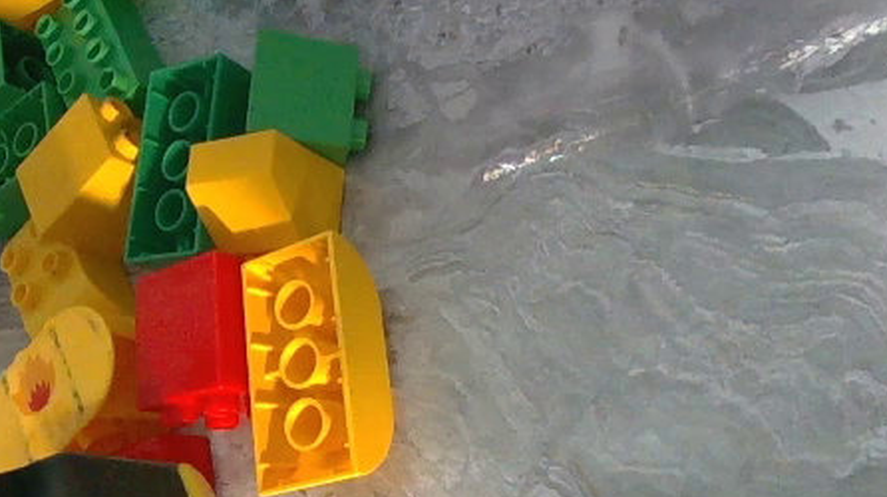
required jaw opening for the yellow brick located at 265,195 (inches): 1.6
